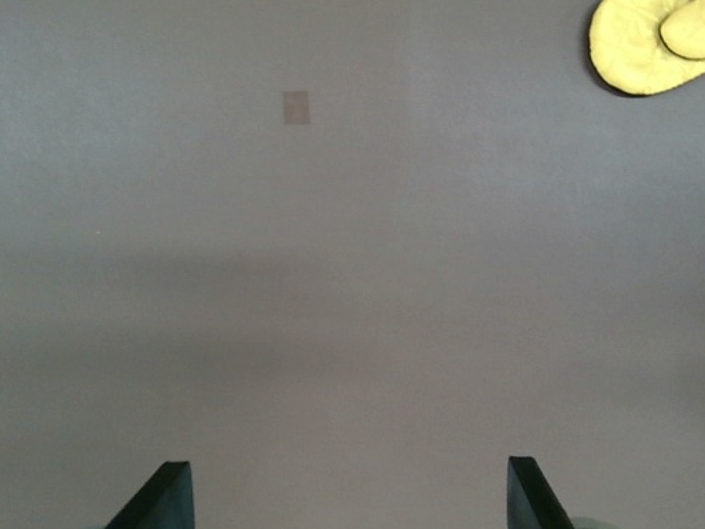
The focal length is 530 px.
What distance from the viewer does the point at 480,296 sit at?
50.3 centimetres

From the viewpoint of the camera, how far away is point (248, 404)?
1.740 ft

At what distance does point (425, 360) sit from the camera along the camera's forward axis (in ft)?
1.687

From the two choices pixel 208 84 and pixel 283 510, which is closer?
pixel 208 84

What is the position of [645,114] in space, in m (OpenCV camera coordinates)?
(0.269, -0.138, 0.472)

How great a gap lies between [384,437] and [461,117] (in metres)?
0.317

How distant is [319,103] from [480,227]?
18.7 cm

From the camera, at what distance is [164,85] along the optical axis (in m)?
0.494

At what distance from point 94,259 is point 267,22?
10.76 inches

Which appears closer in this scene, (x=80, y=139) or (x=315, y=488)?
(x=80, y=139)

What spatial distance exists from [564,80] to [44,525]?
675 millimetres

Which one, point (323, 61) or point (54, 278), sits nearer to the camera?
point (323, 61)

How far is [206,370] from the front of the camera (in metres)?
0.528

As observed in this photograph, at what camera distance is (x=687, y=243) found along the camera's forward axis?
485 mm

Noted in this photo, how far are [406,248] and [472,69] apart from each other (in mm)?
173

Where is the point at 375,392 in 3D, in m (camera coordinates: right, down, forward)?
(0.023, 0.125, 0.521)

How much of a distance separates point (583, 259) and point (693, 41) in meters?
0.209

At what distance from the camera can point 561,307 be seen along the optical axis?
50.0 centimetres

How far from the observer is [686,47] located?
1.456 ft

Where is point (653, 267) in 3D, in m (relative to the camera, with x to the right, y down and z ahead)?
(0.288, 0.003, 0.490)

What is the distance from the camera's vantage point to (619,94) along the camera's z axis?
471 mm
